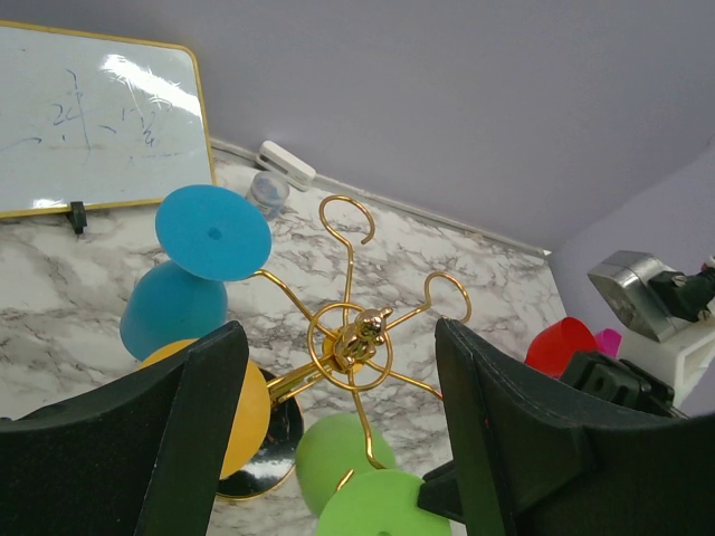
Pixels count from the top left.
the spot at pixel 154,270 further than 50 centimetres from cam No.
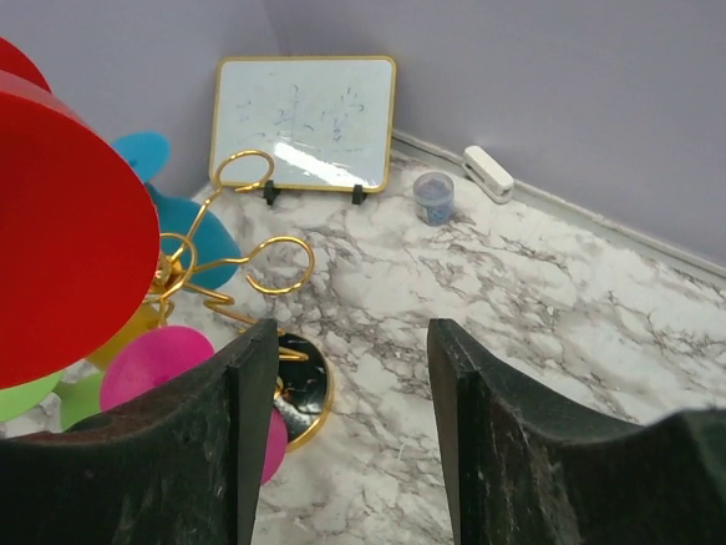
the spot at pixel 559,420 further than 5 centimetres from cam Yes.
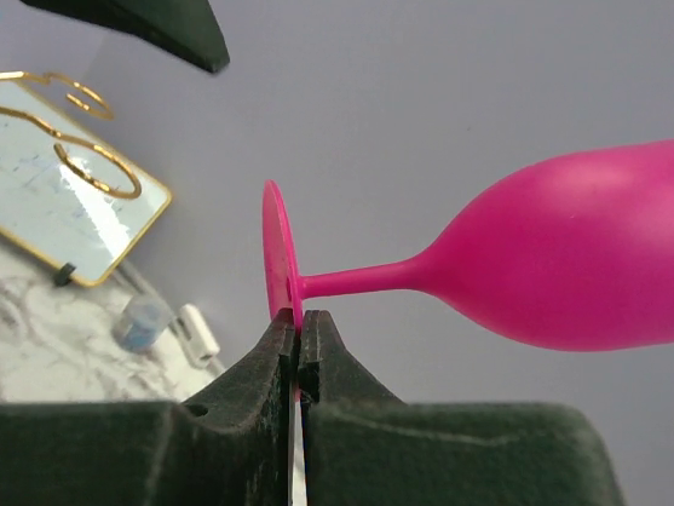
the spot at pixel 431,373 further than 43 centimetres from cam Yes.
